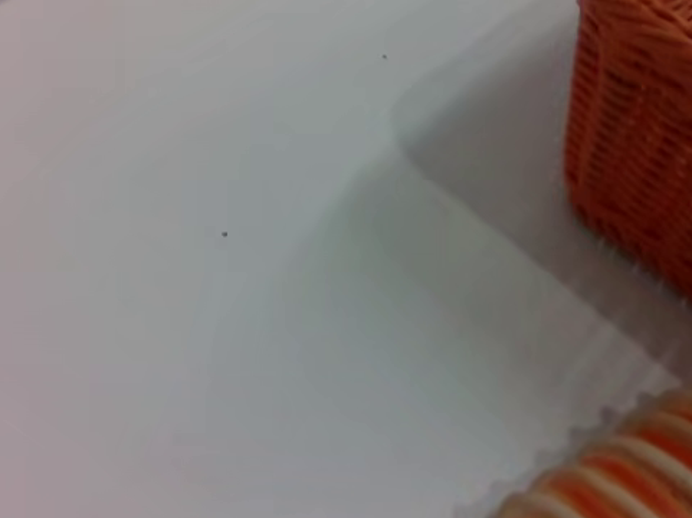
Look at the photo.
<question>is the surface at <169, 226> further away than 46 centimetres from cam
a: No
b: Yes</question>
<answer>a: No</answer>
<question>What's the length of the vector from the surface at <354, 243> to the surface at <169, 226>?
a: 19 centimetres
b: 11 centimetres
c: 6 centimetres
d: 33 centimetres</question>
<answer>c: 6 centimetres</answer>
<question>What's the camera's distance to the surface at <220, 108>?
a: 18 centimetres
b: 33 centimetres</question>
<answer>b: 33 centimetres</answer>
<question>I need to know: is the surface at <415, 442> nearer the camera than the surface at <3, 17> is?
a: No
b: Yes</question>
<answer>b: Yes</answer>
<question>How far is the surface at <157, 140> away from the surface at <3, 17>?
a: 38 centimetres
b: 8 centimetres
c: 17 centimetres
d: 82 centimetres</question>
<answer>b: 8 centimetres</answer>
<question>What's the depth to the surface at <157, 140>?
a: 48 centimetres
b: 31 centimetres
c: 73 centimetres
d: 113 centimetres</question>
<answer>b: 31 centimetres</answer>
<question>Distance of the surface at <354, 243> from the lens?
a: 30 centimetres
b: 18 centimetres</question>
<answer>a: 30 centimetres</answer>
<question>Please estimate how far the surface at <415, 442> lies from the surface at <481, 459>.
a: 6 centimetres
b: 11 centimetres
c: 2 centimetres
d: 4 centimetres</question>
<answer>c: 2 centimetres</answer>
